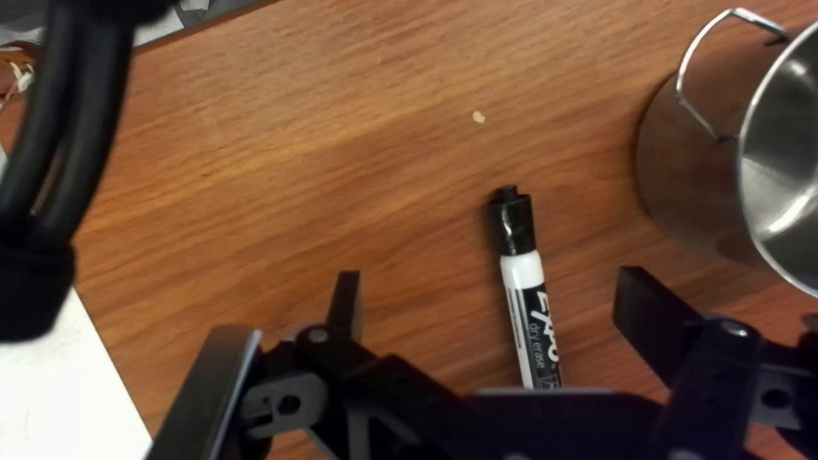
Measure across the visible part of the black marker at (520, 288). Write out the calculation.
True size ≈ 1.6 cm
Edge pixels: (504, 292), (545, 284)
Size in the image = √((545 - 504)² + (292 - 284)²) = 42 px
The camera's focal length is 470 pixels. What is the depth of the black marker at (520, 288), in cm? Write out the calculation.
Depth = focal length · true size / size in the image = 470 · 1.6 / 42 = 17.9 cm
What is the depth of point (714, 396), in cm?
8.3
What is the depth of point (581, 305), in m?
0.214
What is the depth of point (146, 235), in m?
0.198
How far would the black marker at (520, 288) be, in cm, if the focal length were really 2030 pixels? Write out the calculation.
Depth = focal length · true size / size in the image = 2030 · 1.6 / 42 = 77.3 cm
